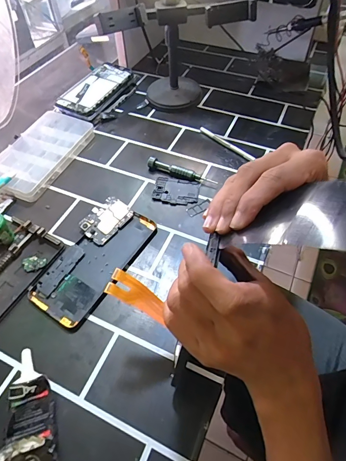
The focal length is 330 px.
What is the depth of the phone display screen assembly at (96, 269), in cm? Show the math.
Opposite edges: (136, 213), (48, 316)
Physical size across the view ≈ 16.8 cm
Size in pixels = √((136 - 48)² + (316 - 213)²) = 135 px
Depth = focal length × physical size / size in pixels = 330 × 16.8 / 135 = 41.1 cm
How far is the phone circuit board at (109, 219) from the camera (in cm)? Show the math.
Opposite edges: (123, 202), (87, 238)
Physical size across the view ≈ 6.8 cm
Size in pixels = √((123 - 87)² + (238 - 202)²) = 51 px
Depth = focal length × physical size / size in pixels = 330 × 6.8 / 51 = 44.0 cm
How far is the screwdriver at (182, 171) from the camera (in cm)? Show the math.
Opposite edges: (147, 162), (216, 185)
Physical size across the view ≈ 11.1 cm
Size in pixels = √((216 - 147)² + (185 - 162)²) = 73 px
Depth = focal length × physical size / size in pixels = 330 × 11.1 / 73 = 50.2 cm
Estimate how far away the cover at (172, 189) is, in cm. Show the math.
Opposite edges: (153, 187), (198, 197)
Physical size across the view ≈ 6.8 cm
Size in pixels = √((198 - 153)² + (197 - 187)²) = 46 px
Depth = focal length × physical size / size in pixels = 330 × 6.8 / 46 = 48.8 cm
